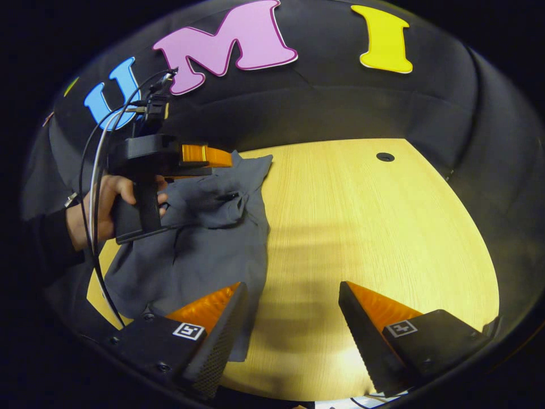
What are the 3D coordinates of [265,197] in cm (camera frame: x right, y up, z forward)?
(-1.7, 1.8, 43.8)

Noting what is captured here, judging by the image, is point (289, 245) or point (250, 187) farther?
point (250, 187)

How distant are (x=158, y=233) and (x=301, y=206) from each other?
39.4 centimetres

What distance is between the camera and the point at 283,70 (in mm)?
344

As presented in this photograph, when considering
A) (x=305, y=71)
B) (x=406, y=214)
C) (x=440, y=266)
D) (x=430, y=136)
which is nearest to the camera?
(x=440, y=266)

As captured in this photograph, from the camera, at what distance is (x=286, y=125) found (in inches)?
20.52

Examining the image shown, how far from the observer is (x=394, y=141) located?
502mm

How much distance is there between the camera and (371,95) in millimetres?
373

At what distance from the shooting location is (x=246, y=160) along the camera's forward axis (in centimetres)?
56.6

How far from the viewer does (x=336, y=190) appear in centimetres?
39.7

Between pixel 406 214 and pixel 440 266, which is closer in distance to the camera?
pixel 440 266

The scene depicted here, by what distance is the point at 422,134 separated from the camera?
439 millimetres

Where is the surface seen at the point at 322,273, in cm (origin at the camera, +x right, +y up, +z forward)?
(7.6, -12.3, 26.2)

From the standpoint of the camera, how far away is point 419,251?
229mm

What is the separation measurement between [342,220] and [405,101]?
46.2 cm

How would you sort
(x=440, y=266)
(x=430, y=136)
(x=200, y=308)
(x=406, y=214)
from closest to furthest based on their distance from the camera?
1. (x=200, y=308)
2. (x=440, y=266)
3. (x=406, y=214)
4. (x=430, y=136)

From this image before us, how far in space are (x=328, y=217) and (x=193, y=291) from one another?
12.00 inches

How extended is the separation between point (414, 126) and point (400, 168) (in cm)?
23.5

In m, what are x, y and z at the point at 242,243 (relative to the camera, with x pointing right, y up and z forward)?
(-0.059, -0.085, 0.340)

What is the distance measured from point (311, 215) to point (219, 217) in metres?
0.19

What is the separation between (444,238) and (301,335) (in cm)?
31.5

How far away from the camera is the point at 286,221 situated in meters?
0.36

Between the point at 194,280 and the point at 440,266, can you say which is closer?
the point at 440,266
